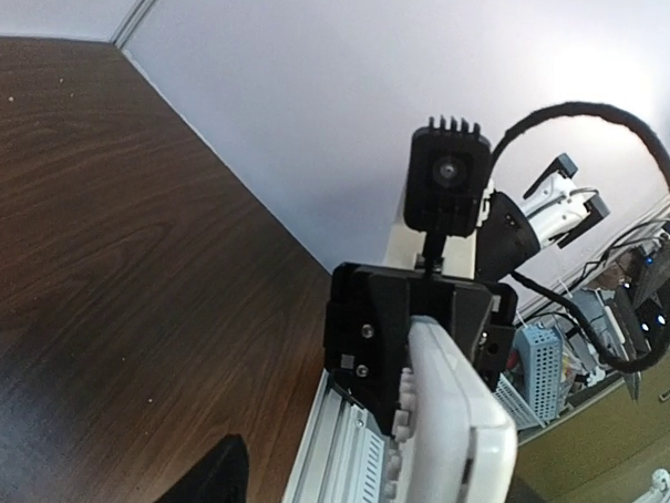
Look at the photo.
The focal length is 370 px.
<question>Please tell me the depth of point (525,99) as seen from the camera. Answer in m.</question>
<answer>The depth is 0.573 meters.</answer>
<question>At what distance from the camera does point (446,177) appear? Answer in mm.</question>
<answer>Its depth is about 157 millimeters.</answer>
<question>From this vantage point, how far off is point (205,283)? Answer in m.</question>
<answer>0.424 meters or so.</answer>
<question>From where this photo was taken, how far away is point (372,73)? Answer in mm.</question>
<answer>605 millimeters.</answer>
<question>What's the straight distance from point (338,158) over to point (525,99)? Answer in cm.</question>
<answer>Just about 36.3 centimeters.</answer>
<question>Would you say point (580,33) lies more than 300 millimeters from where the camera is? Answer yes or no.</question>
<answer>Yes.</answer>
